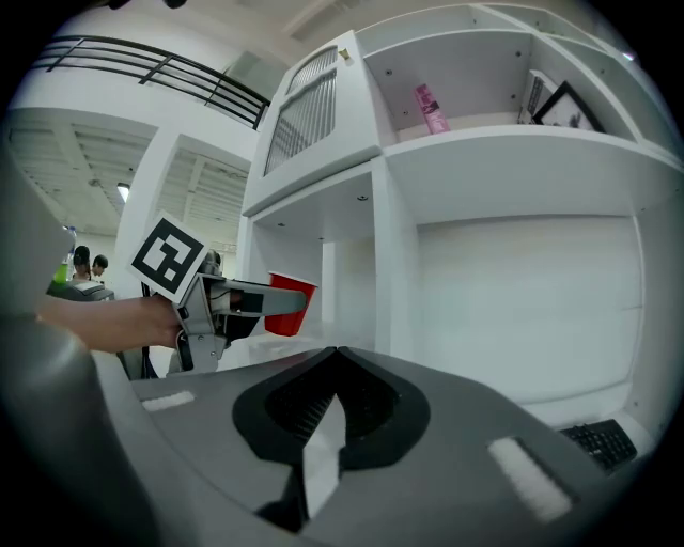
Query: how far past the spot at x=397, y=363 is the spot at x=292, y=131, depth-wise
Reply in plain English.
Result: That's about 15.9cm.
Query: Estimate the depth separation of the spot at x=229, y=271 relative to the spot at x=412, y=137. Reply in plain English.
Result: Roughly 523.9cm.
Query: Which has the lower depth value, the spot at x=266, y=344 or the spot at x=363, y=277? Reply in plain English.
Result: That would be the spot at x=266, y=344.
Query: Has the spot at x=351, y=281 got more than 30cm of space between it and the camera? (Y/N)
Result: Y
